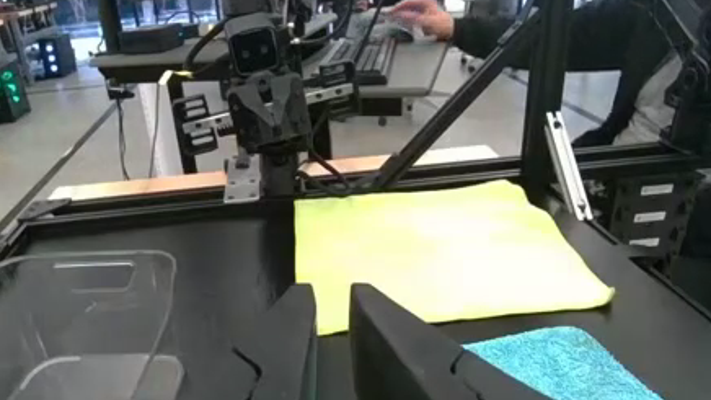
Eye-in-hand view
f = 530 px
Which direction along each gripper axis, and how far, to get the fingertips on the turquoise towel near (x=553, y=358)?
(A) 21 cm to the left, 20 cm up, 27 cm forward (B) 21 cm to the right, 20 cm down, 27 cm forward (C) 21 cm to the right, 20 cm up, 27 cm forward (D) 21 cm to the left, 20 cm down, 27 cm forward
(B) 21 cm to the right, 20 cm down, 27 cm forward
